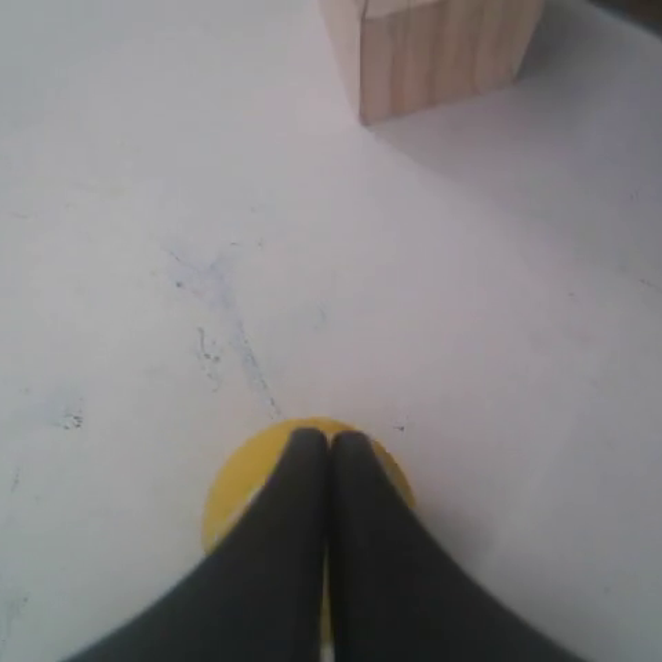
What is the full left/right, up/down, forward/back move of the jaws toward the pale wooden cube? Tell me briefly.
Estimate: 28 millimeters right, 70 millimeters up and 130 millimeters forward.
